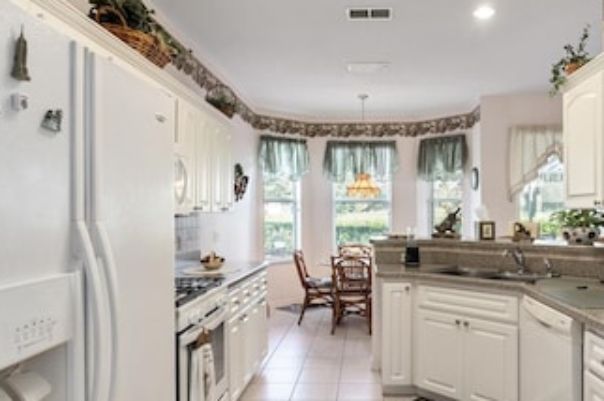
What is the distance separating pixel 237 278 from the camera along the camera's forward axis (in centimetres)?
307

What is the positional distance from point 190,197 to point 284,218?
11.3 feet

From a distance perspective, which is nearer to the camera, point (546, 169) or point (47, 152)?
point (47, 152)

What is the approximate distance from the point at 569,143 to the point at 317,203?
426 cm

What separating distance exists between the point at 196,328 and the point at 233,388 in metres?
0.90

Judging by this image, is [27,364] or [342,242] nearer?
[27,364]

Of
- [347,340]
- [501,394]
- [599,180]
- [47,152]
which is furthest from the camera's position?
[347,340]

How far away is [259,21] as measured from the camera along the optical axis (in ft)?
10.9

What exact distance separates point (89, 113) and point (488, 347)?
2.46 m

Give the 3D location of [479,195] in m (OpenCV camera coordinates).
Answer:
(2.14, -0.05, 5.09)

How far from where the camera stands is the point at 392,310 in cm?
322

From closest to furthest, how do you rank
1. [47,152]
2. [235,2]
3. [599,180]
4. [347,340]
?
[47,152] < [599,180] < [235,2] < [347,340]

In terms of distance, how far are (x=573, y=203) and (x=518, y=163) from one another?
2690 mm

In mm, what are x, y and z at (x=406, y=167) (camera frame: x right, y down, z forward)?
(1505, -448, 6143)

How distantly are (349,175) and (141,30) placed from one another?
168 inches

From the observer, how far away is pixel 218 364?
265 cm

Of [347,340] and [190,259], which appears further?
[347,340]

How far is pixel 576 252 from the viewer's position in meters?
2.60

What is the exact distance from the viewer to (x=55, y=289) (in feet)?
3.29

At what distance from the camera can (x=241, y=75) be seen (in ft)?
15.5

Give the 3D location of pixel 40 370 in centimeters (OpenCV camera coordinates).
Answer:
(-54, 36, 104)

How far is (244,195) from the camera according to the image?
5.57m

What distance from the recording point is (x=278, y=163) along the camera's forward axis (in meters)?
6.15
